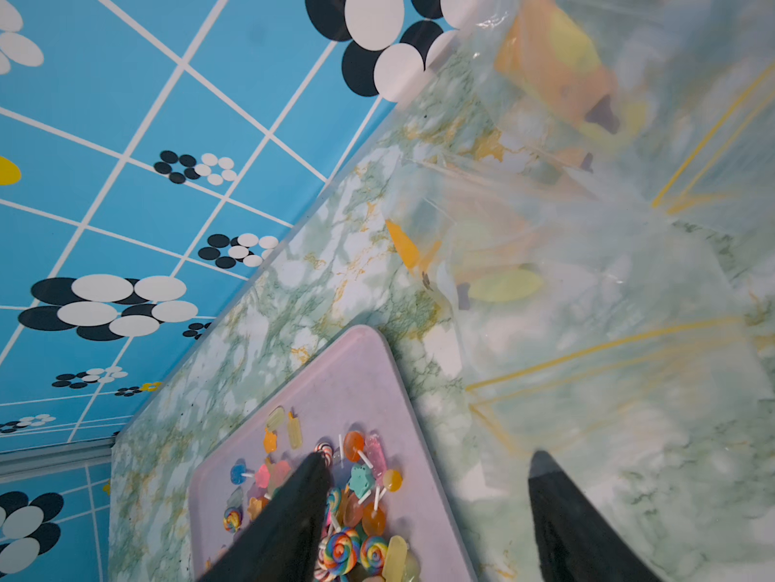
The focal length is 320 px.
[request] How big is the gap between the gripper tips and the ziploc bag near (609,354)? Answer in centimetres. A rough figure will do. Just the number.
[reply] 15
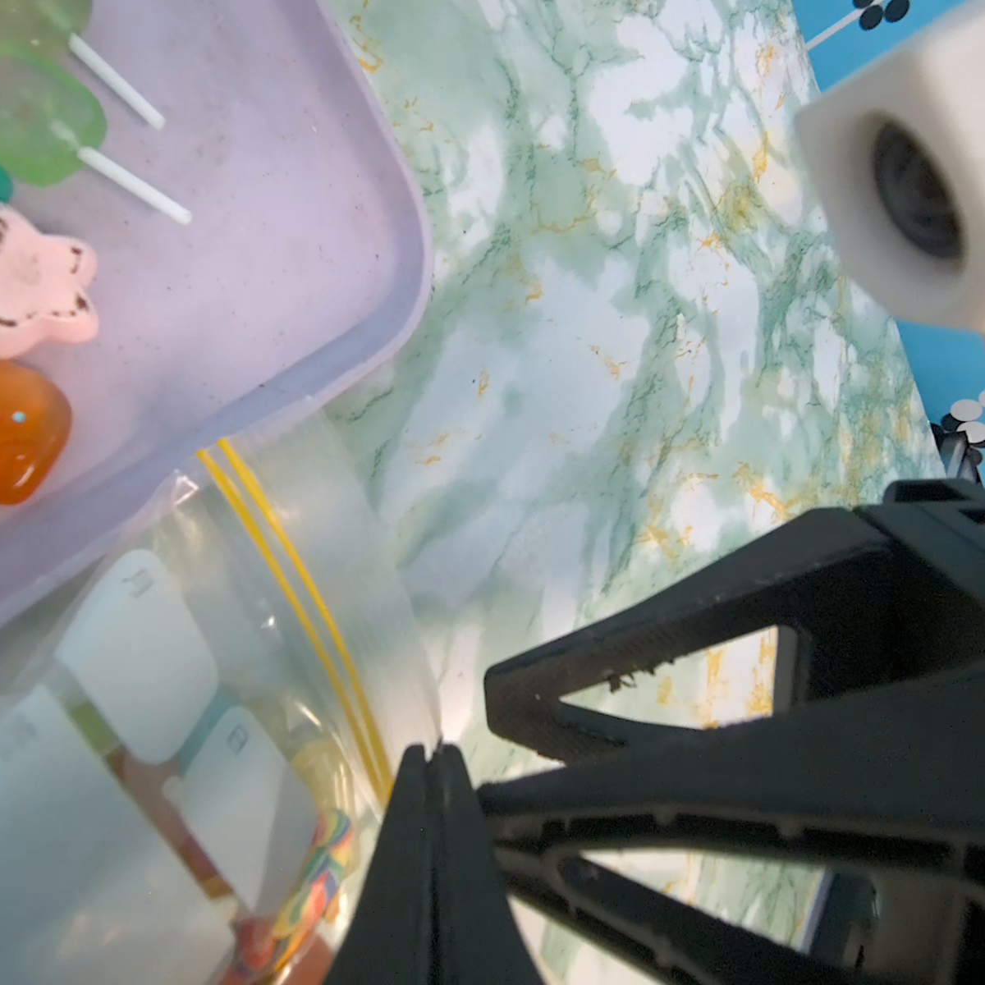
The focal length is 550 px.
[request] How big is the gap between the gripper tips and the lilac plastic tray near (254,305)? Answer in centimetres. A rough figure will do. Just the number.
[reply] 10
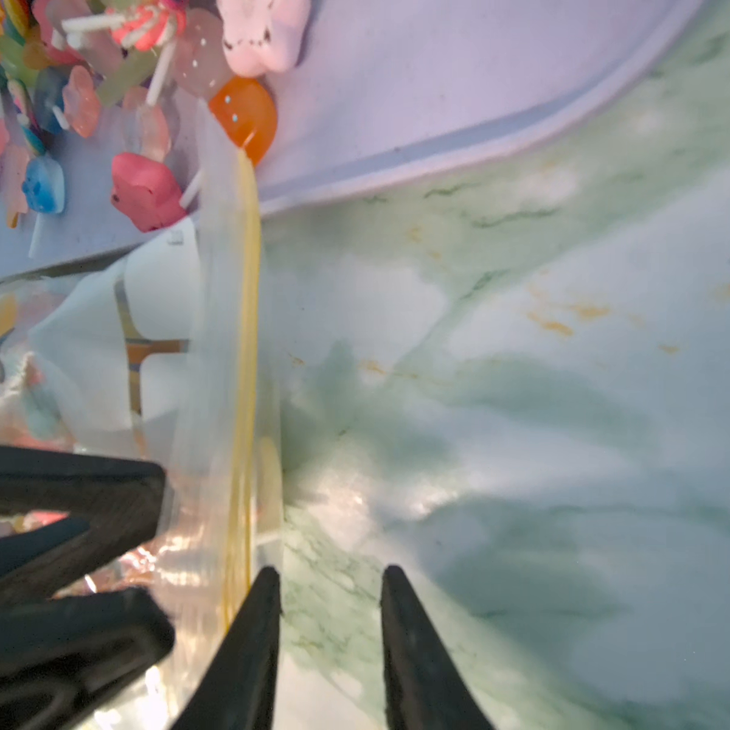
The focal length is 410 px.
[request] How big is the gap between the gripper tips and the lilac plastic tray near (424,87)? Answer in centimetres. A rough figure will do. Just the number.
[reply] 11
